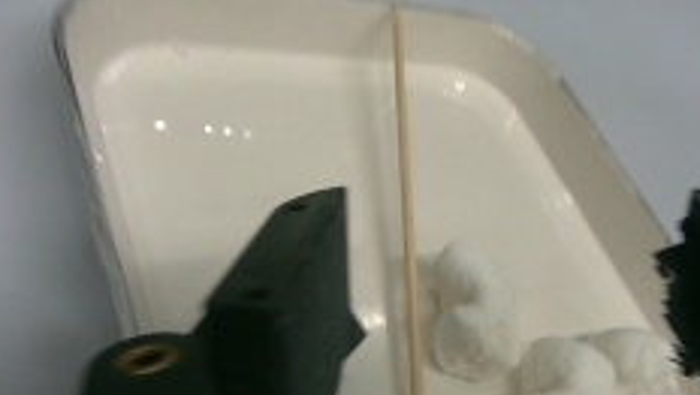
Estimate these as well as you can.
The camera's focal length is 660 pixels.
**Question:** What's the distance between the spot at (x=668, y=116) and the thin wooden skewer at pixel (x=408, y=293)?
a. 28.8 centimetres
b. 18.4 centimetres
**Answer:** b

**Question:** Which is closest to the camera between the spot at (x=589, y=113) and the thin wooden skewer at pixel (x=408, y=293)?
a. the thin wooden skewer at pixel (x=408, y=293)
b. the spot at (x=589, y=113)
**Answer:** a

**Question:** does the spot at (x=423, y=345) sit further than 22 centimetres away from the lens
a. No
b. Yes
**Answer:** a

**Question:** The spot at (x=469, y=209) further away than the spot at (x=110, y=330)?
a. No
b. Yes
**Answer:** b

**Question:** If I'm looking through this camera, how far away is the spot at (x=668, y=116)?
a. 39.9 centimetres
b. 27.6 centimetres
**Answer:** b

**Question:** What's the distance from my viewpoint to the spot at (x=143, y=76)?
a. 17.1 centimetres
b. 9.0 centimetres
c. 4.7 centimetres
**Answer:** a

